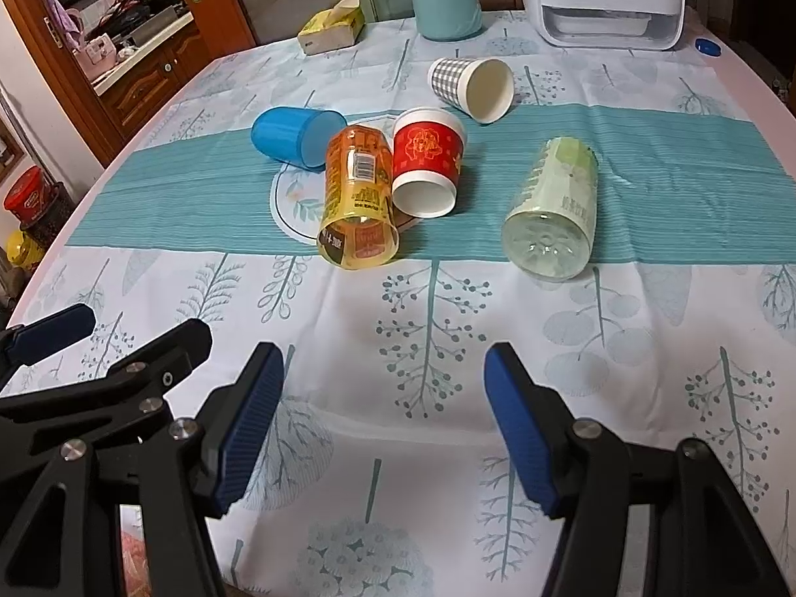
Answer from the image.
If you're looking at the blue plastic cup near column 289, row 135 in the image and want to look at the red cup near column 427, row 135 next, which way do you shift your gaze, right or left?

Right.

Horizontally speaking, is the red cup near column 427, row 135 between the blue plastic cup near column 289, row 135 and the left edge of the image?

No.

